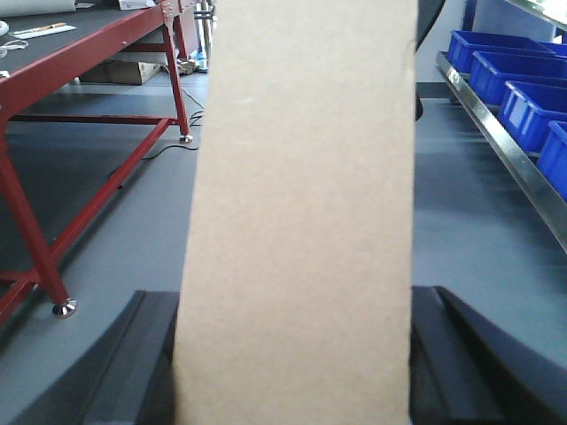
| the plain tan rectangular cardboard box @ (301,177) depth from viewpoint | 9 cm. |
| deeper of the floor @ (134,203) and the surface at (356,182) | The floor @ (134,203). |
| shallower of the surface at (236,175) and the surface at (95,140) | The surface at (236,175). |
